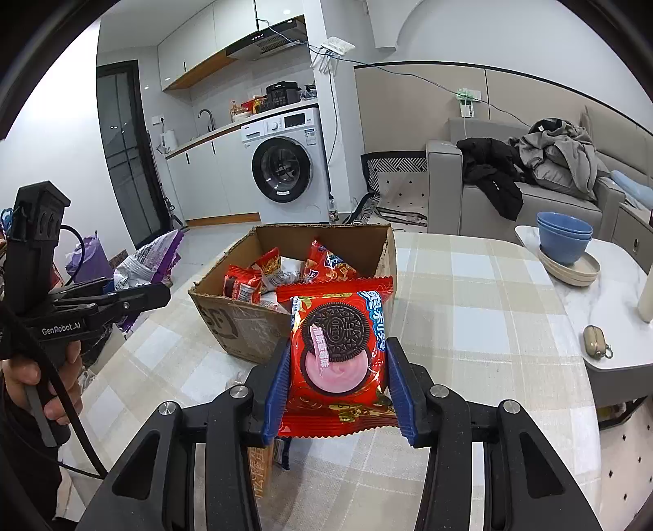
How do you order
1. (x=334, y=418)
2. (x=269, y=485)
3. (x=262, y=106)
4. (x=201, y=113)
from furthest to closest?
1. (x=201, y=113)
2. (x=262, y=106)
3. (x=269, y=485)
4. (x=334, y=418)

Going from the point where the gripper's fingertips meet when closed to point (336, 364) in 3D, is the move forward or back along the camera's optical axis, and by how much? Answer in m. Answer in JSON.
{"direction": "back", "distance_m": 0.030}

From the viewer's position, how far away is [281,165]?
5.905 feet

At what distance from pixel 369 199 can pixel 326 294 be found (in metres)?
2.272

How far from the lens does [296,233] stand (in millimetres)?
356

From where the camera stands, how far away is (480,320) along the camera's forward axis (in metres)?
0.302

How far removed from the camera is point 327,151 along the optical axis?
1667 millimetres

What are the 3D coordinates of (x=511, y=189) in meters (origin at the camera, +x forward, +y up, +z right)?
(1.122, 0.541, 1.011)

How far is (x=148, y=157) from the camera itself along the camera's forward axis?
6.163 ft

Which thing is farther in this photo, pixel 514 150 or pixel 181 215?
pixel 181 215

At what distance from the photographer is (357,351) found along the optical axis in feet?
0.335

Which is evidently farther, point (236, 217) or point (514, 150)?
point (236, 217)

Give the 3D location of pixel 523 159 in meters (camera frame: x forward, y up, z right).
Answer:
(1.244, 0.872, 1.312)

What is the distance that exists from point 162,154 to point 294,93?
1631 mm

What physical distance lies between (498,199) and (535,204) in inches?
11.78

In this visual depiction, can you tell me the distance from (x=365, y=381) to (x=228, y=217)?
2.556 metres

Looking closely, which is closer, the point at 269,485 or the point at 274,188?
the point at 269,485

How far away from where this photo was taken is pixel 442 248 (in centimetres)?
46.8

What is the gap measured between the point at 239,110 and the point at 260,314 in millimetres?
2543

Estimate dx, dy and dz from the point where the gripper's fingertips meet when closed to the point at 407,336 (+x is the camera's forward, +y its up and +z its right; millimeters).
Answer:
(173, -32, 87)

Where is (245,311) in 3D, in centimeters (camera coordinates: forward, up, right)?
(22.3, -2.7, -8.7)

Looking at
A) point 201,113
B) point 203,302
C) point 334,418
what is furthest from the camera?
point 201,113

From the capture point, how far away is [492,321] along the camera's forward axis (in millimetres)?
297

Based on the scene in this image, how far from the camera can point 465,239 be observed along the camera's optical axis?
487mm

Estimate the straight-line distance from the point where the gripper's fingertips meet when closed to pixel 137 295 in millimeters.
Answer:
160

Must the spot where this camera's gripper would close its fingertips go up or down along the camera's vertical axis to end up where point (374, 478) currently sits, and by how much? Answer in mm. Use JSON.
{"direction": "down", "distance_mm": 135}

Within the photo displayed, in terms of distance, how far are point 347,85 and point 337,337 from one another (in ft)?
6.972
